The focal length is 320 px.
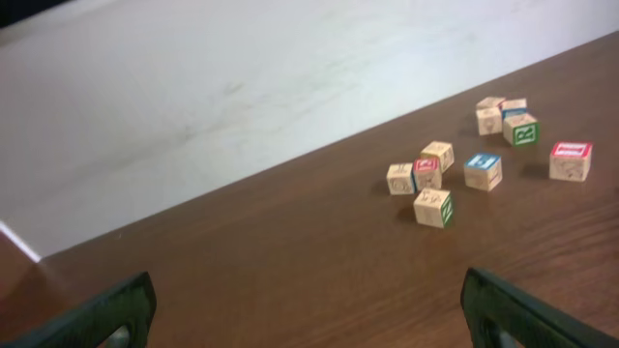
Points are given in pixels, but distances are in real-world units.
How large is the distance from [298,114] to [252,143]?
0.342 ft

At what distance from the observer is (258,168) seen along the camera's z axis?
25.01 inches

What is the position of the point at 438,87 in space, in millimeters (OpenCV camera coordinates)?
(256, -174, 623)

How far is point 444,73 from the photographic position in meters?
0.613

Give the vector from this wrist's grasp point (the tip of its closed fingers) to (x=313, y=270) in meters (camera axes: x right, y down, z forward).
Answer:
(0.005, 0.074, 0.259)

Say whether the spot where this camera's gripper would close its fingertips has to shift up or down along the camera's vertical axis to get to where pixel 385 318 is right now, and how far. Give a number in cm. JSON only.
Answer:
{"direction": "down", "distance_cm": 9.3}

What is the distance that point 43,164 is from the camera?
565mm

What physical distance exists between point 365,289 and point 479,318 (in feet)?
0.769

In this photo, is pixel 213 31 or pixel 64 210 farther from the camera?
pixel 64 210

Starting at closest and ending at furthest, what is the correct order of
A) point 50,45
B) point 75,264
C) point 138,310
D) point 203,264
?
1. point 138,310
2. point 203,264
3. point 50,45
4. point 75,264

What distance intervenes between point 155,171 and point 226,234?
0.231 metres

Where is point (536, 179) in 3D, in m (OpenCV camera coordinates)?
(0.259, 0.005, 0.356)

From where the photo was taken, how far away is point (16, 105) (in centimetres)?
52.0

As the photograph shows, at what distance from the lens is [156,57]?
522 mm

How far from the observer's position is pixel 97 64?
51.3cm

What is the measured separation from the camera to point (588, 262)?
0.839ft

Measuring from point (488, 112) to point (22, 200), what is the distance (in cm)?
83.0

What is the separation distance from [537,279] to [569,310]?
3.1 cm

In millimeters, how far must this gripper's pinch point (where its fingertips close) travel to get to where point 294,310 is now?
244

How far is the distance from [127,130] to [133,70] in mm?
108

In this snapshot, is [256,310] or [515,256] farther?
[256,310]

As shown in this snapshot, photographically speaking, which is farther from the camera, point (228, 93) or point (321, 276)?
point (228, 93)

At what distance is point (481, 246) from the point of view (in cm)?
30.5

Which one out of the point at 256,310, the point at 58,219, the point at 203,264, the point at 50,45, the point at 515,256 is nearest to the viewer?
the point at 515,256

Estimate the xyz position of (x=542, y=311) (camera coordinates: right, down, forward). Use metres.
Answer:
(0.049, 0.029, 0.066)

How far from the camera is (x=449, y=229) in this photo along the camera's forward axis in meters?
0.338

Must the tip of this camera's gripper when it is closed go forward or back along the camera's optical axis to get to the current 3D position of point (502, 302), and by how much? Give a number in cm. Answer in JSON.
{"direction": "back", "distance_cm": 2.0}
